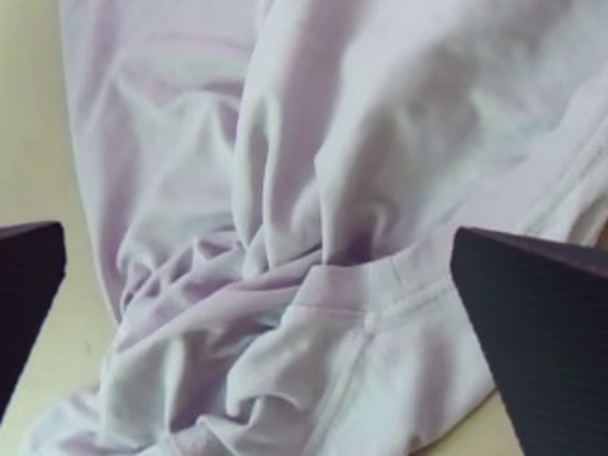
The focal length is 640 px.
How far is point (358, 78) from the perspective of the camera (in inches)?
12.42

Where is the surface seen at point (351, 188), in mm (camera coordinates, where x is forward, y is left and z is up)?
(298, -22, 18)

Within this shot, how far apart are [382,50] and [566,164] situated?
4.39 inches

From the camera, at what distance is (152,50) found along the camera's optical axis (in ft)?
1.25

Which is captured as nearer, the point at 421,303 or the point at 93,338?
the point at 421,303

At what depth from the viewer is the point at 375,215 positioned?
0.983ft

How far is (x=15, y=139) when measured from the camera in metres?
0.44

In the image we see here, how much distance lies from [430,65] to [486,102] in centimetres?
3.4

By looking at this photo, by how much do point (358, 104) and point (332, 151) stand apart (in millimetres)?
27

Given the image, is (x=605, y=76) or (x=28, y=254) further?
(x=605, y=76)

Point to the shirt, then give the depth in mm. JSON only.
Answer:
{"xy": [449, 10], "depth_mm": 290}

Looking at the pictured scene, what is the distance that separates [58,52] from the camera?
1.406ft

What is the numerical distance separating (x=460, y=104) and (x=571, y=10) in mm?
71

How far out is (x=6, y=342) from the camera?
0.09 m

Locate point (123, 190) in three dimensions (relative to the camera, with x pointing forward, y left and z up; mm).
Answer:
(382, 111, 21)

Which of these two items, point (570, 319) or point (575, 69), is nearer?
point (570, 319)

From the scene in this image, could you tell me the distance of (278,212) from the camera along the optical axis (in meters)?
0.32

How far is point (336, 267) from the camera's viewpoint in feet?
0.94
